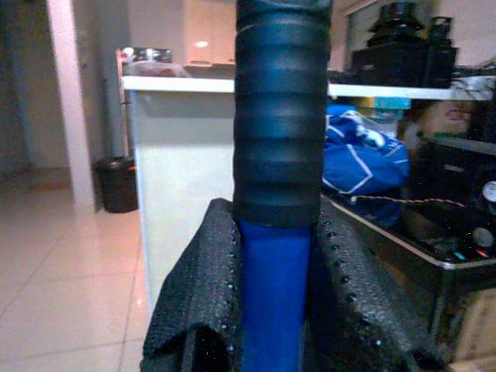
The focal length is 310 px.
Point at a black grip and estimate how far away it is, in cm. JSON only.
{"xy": [283, 48], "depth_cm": 6.9}
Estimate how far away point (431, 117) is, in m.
1.132
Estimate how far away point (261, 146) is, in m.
0.071
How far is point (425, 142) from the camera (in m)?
1.145
